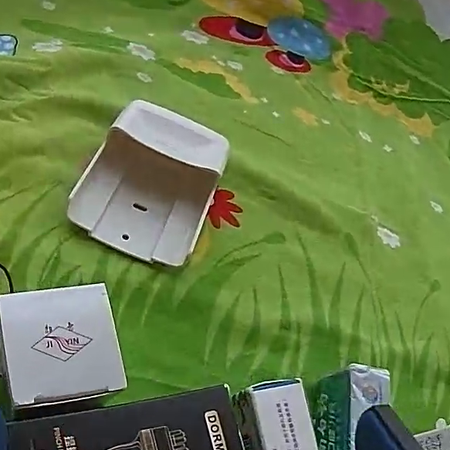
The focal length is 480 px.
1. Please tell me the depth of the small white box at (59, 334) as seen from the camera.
6.2 in
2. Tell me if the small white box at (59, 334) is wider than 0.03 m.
Yes
